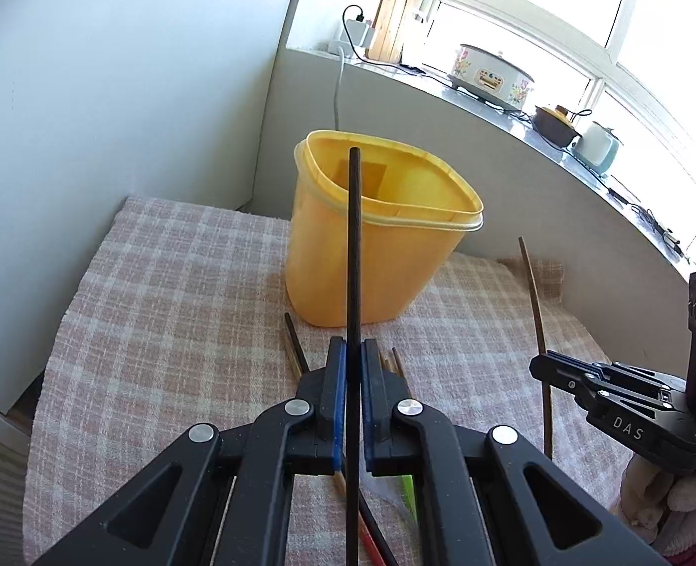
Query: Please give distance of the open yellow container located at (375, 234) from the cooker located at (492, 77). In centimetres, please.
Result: My estimate is 77.7cm.
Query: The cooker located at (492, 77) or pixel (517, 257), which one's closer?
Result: I'd say pixel (517, 257).
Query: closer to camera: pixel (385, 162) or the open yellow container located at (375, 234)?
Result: The open yellow container located at (375, 234), it seems.
